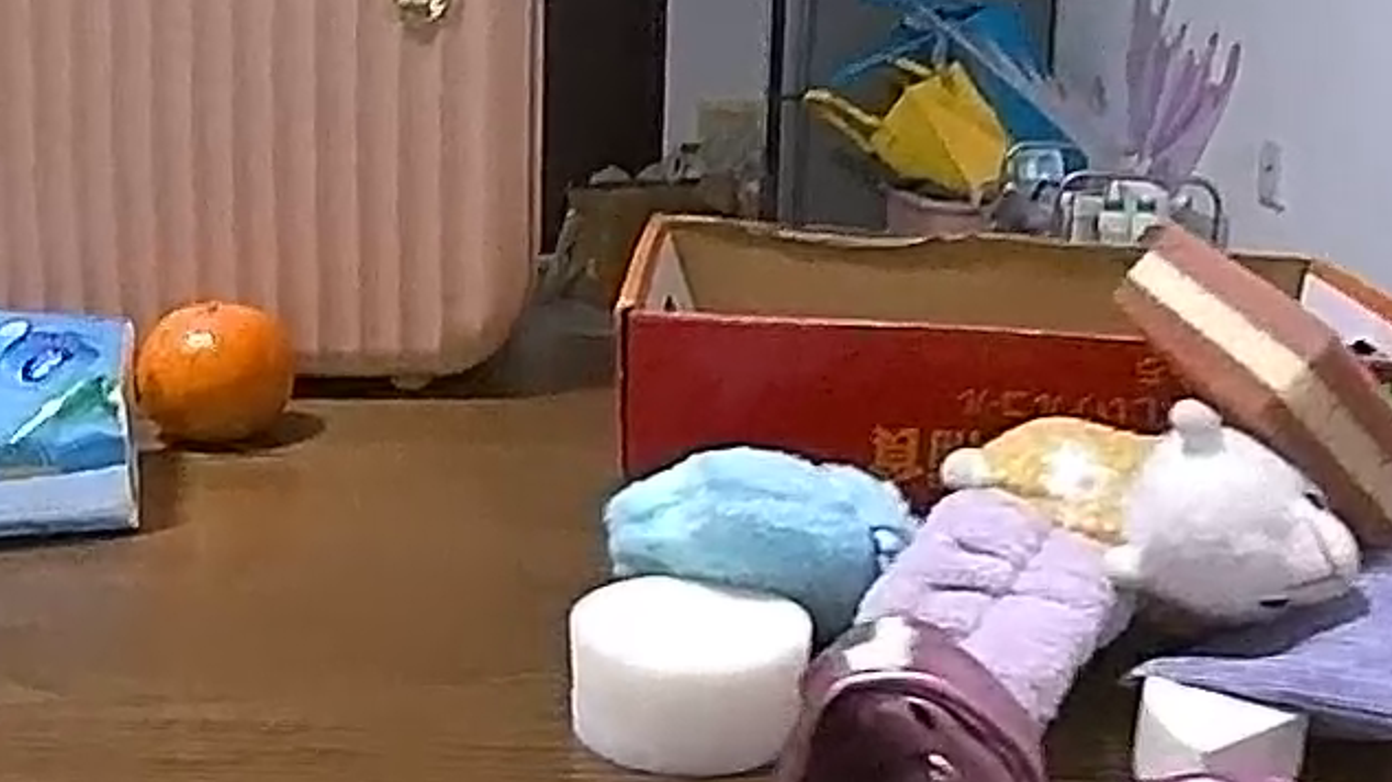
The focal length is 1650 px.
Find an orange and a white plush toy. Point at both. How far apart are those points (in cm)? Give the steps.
Orange: pixel (214, 365), depth ≈ 62.3 cm
White plush toy: pixel (1226, 532), depth ≈ 39.3 cm
Offset in the image plane ≈ 32.8 cm
Depth offset = 62.3 - 39.3 = 23.0 cm
Straight-line distance = √(offset in the image plane² + depth offset²) = √(32.8² + 23.0²) = 40.1 cm
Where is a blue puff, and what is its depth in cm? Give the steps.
Location: (811, 532)
Edges: (739, 586), (781, 452)
Apparent size = √((781 - 739)² + (586 - 452)²) = 140 px
True size ≈ 3.7 cm
Distance from the camera = focal length × true size / apparent size = 1650 × 3.7 / 140 = 43.6 cm
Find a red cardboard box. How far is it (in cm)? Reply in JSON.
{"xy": [824, 343], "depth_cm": 55.9}
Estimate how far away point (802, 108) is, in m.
3.137
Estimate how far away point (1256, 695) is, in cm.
39.8
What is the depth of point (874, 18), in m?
3.072
